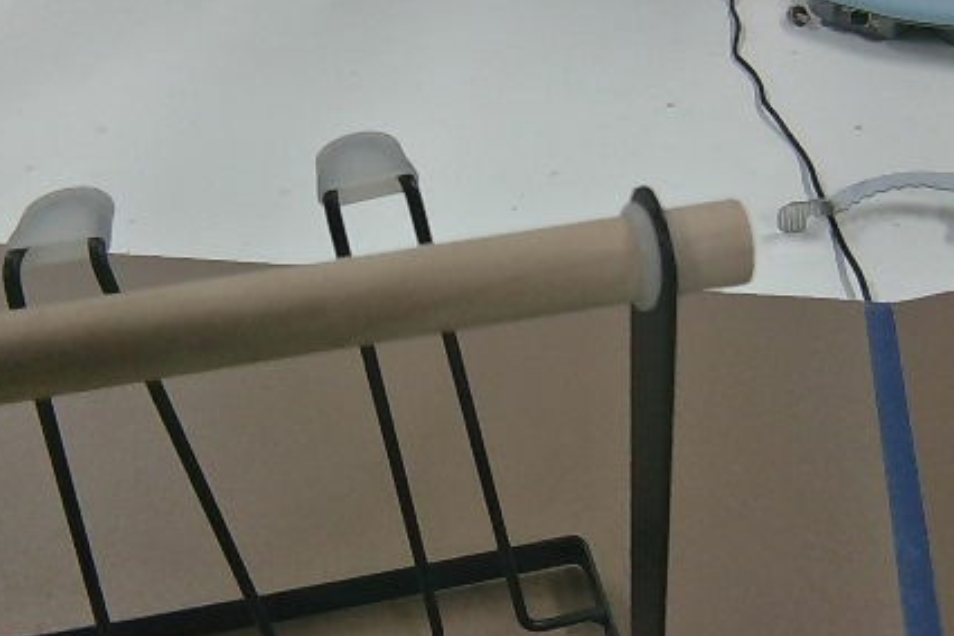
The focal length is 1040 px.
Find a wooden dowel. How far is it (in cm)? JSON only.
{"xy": [278, 312], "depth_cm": 15.4}
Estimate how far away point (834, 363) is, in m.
0.379
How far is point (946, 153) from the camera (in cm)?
64.5
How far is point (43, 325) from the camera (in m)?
0.154
